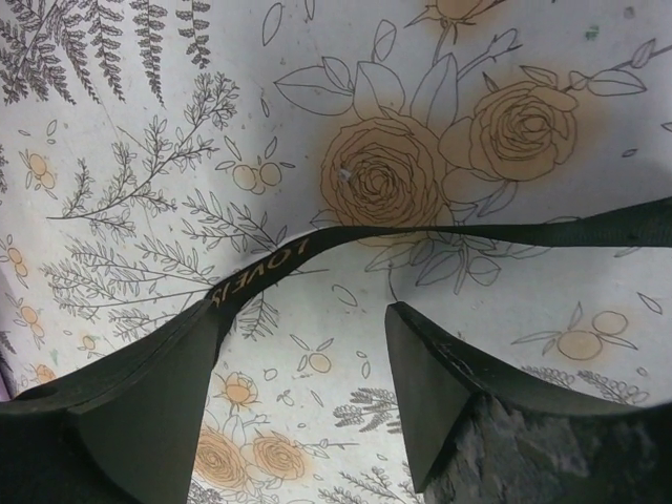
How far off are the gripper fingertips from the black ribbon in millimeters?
104
